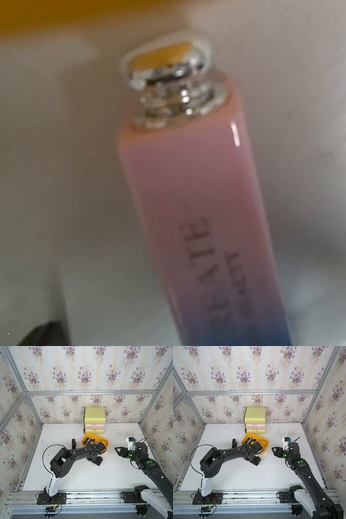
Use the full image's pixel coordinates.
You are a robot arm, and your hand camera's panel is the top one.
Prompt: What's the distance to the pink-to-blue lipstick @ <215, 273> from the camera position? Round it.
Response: Close to 8 centimeters.

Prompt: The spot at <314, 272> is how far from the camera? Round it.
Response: Looks like 10 centimeters.

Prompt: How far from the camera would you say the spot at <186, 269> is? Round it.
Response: About 8 centimeters.

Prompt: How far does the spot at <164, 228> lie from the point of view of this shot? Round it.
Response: Depth: 8 centimeters.

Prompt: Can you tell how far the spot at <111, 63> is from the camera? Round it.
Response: The spot at <111, 63> sits about 9 centimeters away.

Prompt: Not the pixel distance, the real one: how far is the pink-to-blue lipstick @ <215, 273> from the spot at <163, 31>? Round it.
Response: Somewhere around 4 centimeters.

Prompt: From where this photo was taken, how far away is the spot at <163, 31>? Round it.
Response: The spot at <163, 31> sits about 8 centimeters away.

